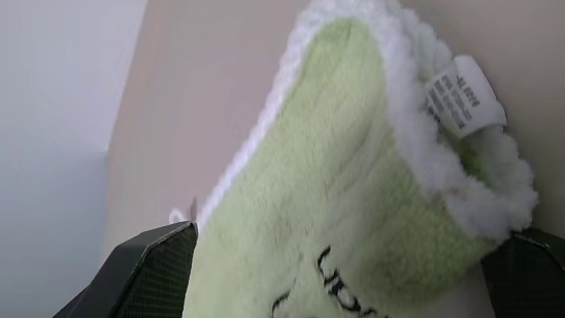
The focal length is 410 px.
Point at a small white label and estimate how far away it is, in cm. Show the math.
Position in the image: (466, 103)
Edges: (434, 117), (490, 86)
Size in pixels = sqrt((490 - 434)**2 + (117 - 86)**2) = 64 px
Actual size ~ 1.4 cm
Depth = focal length * actual size / size in pixels = 410 * 1.4 / 64 = 9.0 cm
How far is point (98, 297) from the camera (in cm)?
6.4
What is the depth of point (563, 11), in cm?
8.4
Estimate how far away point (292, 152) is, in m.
0.134
